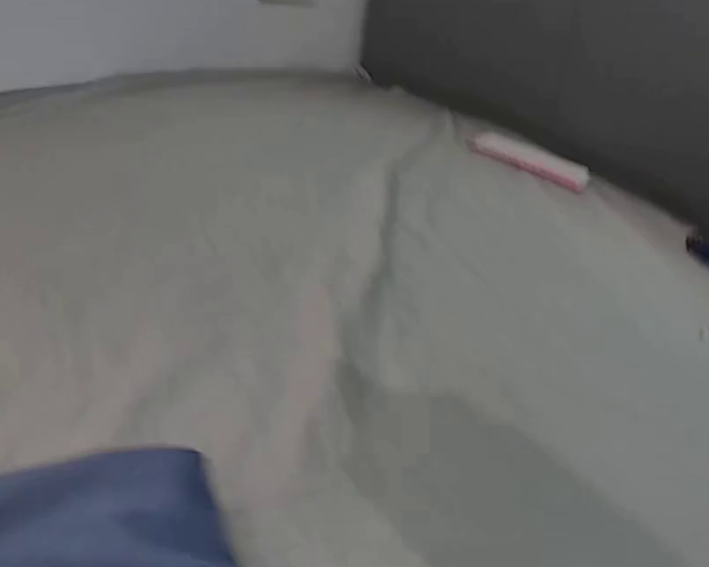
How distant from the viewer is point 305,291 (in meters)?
0.39

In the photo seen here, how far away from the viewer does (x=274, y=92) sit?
3.561 feet

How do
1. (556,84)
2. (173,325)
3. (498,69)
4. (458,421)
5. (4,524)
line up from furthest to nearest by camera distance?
(498,69) > (556,84) > (173,325) > (458,421) > (4,524)

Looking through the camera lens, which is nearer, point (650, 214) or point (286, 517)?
point (286, 517)

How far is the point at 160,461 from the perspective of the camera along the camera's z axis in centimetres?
21.7

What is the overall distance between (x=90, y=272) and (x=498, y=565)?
0.36 m

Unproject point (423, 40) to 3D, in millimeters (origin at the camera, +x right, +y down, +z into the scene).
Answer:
(178, -651, 1245)

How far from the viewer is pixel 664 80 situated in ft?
2.49

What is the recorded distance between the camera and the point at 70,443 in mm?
228

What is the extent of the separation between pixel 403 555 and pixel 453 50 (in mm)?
1218

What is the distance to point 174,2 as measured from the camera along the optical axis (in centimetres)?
116.2

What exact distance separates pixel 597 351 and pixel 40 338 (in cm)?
42.7

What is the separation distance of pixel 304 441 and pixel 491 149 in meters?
0.79

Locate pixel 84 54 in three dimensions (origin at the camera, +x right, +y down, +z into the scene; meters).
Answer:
(-0.663, -0.620, 1.096)

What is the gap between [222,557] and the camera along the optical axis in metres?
0.18

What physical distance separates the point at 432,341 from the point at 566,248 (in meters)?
0.30

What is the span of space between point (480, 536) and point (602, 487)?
96 mm

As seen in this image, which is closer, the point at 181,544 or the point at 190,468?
the point at 181,544

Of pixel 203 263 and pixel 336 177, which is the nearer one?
pixel 203 263

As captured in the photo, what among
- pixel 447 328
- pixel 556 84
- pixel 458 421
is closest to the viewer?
pixel 458 421

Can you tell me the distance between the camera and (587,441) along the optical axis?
29.3 cm

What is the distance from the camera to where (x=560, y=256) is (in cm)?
54.3

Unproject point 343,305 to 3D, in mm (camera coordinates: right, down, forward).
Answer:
(-8, 16, 376)
